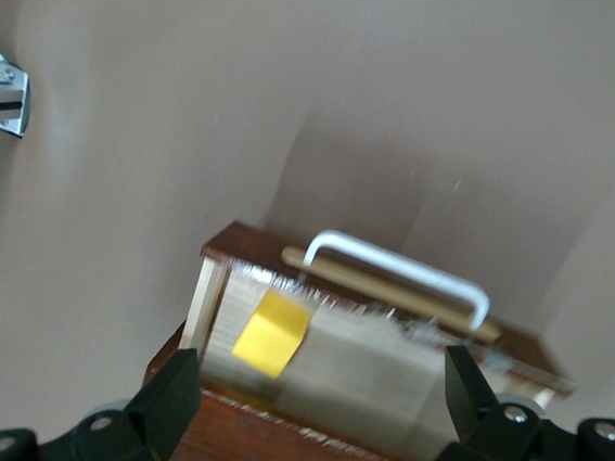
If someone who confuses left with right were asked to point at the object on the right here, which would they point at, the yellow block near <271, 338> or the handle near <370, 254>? the yellow block
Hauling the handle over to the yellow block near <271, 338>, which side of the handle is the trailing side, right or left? right
